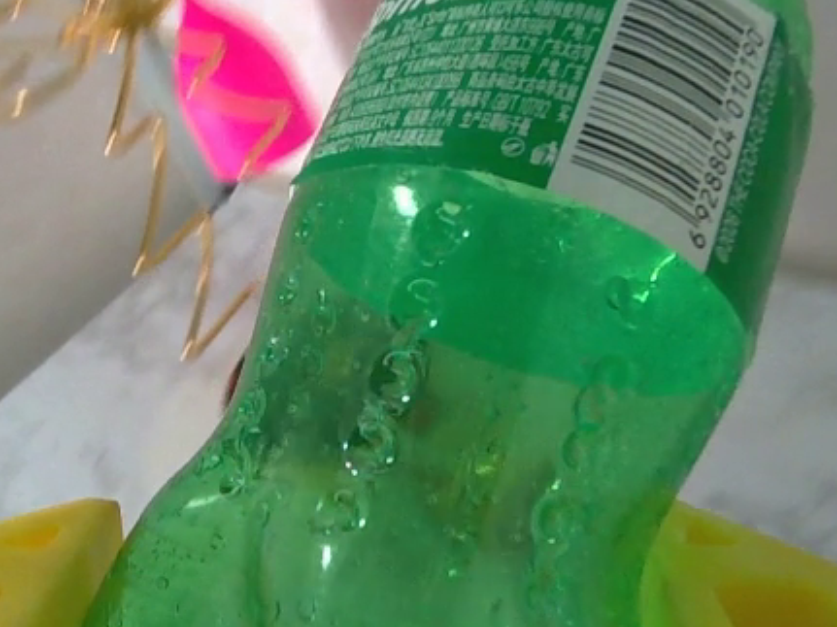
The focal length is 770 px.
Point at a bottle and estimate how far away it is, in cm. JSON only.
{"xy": [533, 233], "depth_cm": 7.6}
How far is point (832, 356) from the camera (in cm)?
41.7
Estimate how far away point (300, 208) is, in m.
0.092
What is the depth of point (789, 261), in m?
0.474
